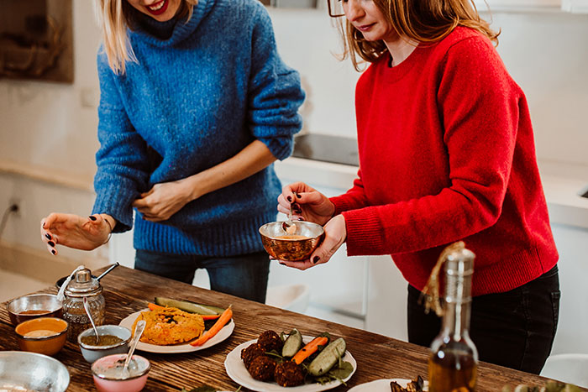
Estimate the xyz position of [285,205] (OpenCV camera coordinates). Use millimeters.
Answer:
(-20, 21, 1461)

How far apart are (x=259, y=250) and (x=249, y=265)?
50 millimetres

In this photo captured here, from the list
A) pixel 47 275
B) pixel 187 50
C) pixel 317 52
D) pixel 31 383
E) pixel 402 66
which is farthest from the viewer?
pixel 47 275

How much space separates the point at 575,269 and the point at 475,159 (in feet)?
3.60

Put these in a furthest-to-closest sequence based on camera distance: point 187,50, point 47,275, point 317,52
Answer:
1. point 47,275
2. point 317,52
3. point 187,50

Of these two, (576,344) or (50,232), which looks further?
(576,344)

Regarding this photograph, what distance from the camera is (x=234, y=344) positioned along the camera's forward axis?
4.18ft

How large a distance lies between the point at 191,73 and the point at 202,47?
0.07m

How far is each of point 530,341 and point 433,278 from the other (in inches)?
28.8

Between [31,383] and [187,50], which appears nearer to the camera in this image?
[31,383]

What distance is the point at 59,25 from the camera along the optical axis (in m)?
3.32

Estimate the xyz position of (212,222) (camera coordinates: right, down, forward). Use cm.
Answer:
(-22, 7, 175)

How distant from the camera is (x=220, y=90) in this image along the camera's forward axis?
167 cm

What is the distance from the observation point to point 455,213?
48.3 inches

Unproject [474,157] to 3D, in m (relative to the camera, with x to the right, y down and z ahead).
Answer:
(0.34, -0.07, 1.21)

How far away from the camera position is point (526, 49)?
2566 millimetres

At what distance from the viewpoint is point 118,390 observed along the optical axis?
1.05 metres

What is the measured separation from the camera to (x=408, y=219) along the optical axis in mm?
1256

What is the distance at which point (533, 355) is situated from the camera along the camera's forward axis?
1.40m

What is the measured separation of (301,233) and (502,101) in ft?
1.59

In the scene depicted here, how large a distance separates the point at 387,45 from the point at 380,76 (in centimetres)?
9

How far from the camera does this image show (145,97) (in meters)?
1.68

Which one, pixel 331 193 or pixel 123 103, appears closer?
pixel 123 103
